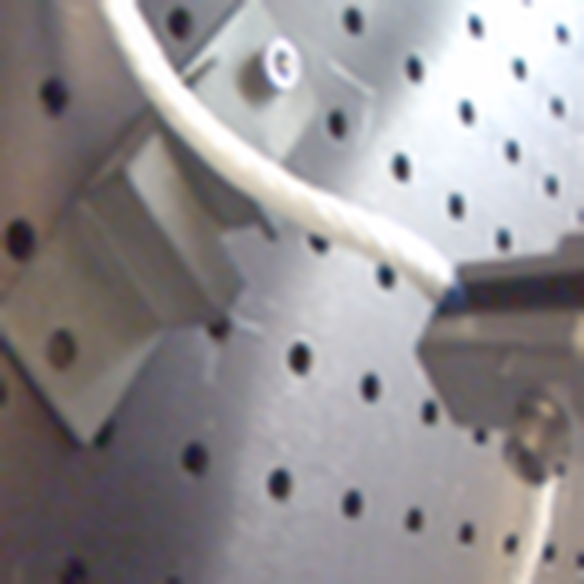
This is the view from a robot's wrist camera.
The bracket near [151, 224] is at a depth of 13.0 cm.
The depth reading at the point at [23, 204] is 14.1 cm.
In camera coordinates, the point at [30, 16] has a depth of 14.2 cm.
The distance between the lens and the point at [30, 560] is 13.8 cm.
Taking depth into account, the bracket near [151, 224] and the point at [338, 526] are 8.8 cm apart.
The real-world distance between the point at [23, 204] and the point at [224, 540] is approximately 7.5 cm.
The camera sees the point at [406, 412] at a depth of 20.1 cm.
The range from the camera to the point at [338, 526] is 18.6 cm.
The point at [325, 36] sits 18.9 cm from the camera.
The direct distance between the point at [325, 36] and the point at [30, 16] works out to 8.1 cm.
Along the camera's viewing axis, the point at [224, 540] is 16.5 cm out.
